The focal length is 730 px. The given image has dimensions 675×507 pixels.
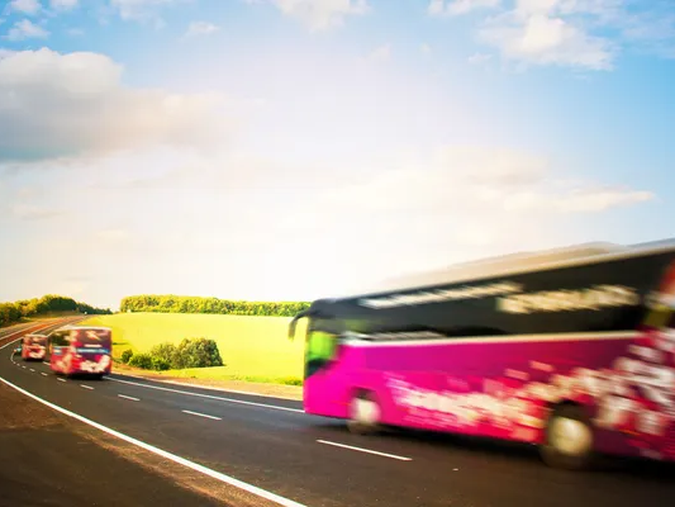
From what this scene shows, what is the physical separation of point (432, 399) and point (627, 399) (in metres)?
4.54

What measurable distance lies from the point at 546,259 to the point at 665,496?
4244 mm

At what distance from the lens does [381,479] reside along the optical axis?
32.5 ft

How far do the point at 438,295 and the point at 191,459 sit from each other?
5495mm

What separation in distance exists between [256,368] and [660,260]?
50.1 metres

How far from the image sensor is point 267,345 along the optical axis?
77.8 meters

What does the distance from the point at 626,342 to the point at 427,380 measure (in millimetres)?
4703

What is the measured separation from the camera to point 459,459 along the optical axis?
1216 centimetres

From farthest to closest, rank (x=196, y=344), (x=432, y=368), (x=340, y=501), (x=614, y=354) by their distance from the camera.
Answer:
(x=196, y=344)
(x=432, y=368)
(x=614, y=354)
(x=340, y=501)

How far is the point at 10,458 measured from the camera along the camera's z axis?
11.8 m

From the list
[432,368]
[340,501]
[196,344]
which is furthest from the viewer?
[196,344]

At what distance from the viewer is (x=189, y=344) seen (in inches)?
2589

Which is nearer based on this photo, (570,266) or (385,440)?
(570,266)

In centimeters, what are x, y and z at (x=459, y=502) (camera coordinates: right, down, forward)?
(138, 283, 831)

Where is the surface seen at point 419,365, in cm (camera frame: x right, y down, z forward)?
(163, 222, 1448)

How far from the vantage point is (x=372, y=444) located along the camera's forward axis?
14442 millimetres

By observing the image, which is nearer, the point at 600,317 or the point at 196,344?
the point at 600,317

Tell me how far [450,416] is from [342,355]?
423 centimetres

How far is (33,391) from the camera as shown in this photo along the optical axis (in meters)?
29.1

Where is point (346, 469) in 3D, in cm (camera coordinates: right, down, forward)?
(13, 317, 1078)

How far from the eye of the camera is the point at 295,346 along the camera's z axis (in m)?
76.7

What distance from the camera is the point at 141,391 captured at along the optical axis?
30.7 m
